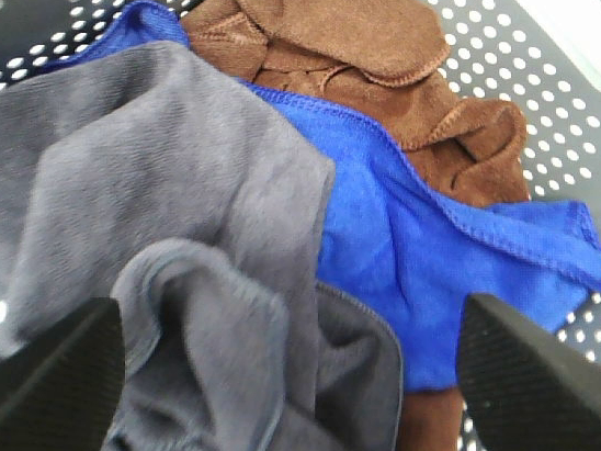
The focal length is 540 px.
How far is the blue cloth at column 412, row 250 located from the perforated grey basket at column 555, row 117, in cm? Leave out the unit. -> 9.5
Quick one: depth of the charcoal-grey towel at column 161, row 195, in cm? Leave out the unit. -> 21.1
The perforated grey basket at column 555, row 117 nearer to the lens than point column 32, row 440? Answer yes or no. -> No.
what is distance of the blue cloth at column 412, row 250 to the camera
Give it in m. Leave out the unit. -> 0.274
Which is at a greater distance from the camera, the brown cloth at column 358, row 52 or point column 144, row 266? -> brown cloth at column 358, row 52
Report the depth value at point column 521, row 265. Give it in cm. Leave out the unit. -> 24.6
